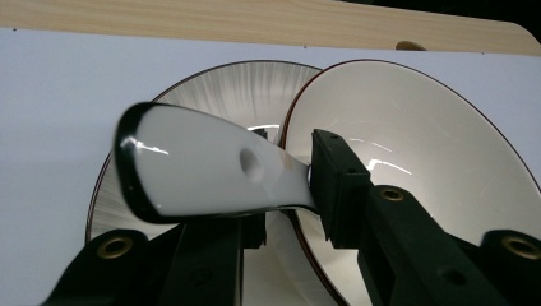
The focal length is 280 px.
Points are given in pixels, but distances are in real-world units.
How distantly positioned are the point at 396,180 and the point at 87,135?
169 millimetres

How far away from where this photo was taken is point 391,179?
0.477 ft

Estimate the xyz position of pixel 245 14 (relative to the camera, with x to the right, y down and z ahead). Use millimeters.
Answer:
(-24, -134, 266)

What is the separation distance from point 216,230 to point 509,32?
52.1cm

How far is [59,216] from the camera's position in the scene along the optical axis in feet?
0.428

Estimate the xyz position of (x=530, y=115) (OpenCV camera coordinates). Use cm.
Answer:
(24.8, -3.6, 26.3)

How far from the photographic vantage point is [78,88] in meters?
0.165

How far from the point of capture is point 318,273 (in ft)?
0.238

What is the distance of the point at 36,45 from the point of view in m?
0.172

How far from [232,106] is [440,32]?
320 millimetres

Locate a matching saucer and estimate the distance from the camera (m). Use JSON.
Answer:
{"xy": [243, 89], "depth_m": 0.167}

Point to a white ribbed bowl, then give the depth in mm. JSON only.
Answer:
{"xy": [433, 147], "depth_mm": 139}

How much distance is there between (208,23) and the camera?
24.8 cm

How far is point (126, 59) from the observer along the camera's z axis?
7.21 inches

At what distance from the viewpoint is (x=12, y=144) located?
14.1 cm

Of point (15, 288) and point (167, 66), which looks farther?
point (167, 66)

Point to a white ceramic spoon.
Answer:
(197,172)

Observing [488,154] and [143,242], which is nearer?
[143,242]

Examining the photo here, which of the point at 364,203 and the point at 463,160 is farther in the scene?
the point at 463,160

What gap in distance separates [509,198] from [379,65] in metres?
0.080
